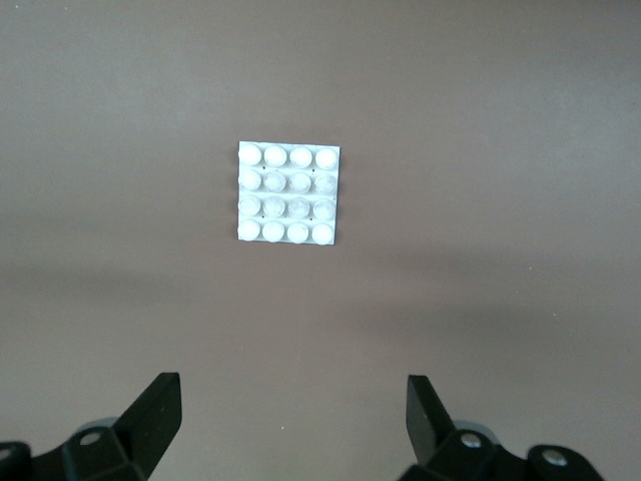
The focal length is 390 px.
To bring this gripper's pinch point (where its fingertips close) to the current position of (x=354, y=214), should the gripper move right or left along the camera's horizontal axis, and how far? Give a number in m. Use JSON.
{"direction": "right", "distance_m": 0.051}

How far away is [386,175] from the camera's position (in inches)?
19.59

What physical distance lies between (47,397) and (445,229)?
62.5cm

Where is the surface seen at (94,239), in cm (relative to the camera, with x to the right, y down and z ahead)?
(-30.8, -0.3, 51.9)

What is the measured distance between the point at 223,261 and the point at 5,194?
0.299 metres

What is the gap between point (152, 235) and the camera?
0.517m

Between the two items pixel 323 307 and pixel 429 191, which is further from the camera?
pixel 323 307

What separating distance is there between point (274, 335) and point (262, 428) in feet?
0.504

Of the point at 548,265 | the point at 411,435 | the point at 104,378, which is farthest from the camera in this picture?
the point at 104,378

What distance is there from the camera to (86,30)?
18.27 inches

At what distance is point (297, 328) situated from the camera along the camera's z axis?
21.37 inches

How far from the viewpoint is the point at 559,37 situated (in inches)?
18.08

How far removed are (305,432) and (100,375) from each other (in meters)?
0.314

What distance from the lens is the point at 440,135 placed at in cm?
48.6

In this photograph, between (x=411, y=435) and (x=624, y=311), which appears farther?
(x=624, y=311)

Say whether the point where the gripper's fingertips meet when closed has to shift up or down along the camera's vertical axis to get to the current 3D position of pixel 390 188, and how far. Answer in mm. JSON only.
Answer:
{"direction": "up", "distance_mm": 128}

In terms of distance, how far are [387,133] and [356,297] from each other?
0.719 feet

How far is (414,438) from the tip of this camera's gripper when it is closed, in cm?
5.1

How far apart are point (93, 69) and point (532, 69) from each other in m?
0.538

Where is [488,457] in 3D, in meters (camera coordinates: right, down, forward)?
(0.043, 0.056, 0.100)

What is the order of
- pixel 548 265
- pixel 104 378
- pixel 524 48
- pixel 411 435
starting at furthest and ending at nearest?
pixel 104 378, pixel 548 265, pixel 524 48, pixel 411 435

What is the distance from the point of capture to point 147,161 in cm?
49.7

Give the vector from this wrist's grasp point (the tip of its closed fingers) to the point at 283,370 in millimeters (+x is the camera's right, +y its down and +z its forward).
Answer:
(-46, 125, 393)

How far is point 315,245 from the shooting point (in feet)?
1.698

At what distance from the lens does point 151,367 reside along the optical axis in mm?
559

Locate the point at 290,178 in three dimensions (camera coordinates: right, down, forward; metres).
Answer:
(-0.041, -0.080, 0.491)

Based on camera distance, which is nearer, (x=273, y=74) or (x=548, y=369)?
(x=273, y=74)
